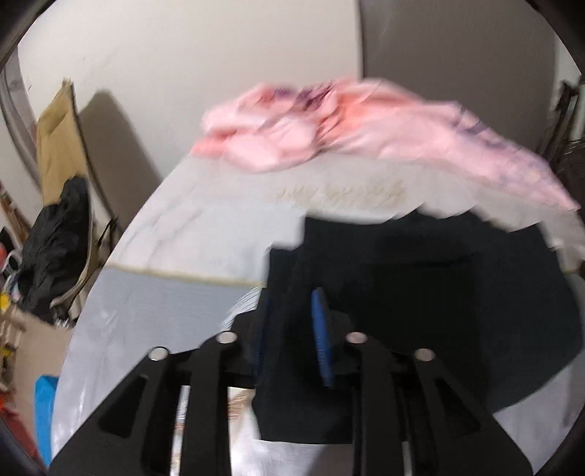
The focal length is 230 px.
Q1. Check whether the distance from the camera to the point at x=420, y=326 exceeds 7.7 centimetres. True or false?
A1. True

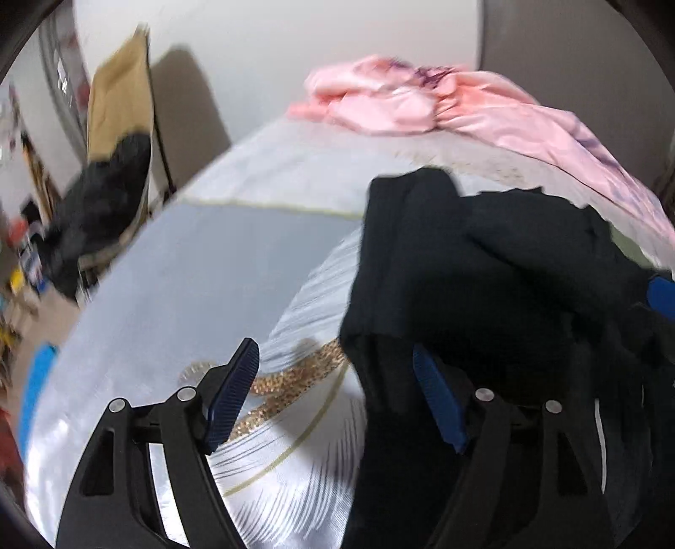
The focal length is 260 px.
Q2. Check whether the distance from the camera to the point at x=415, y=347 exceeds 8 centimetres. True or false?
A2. True

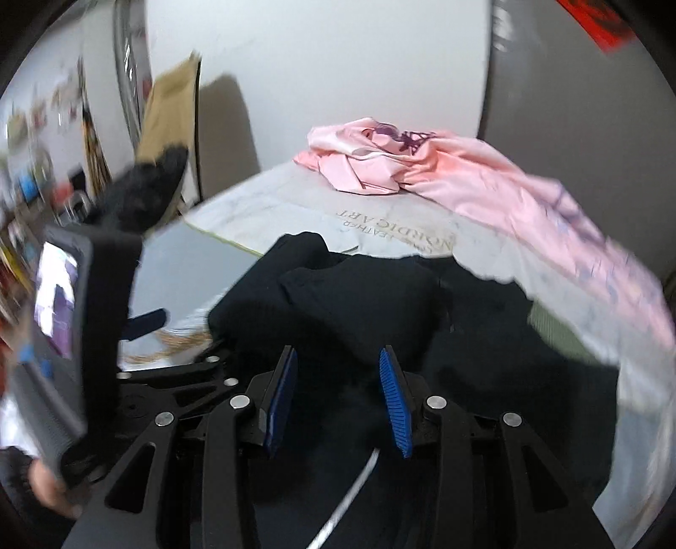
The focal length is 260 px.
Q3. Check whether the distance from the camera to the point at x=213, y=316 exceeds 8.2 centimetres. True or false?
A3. True

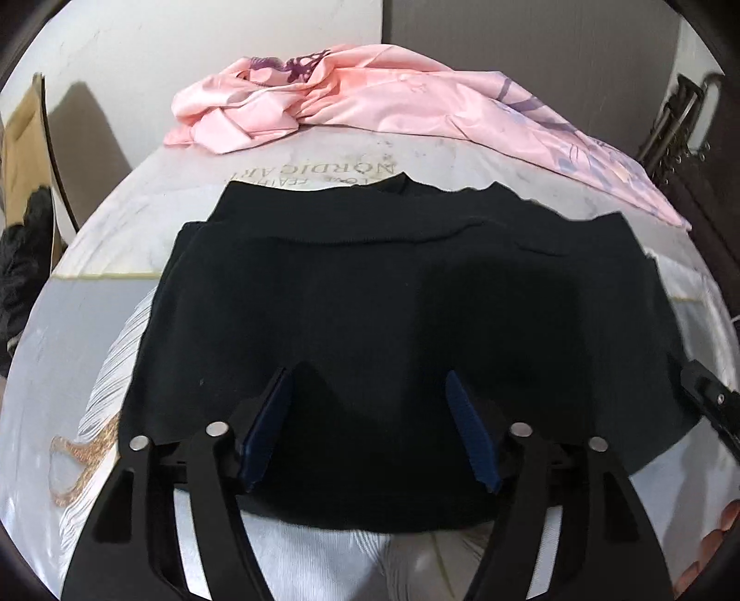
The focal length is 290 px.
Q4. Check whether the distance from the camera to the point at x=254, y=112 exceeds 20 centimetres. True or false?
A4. True

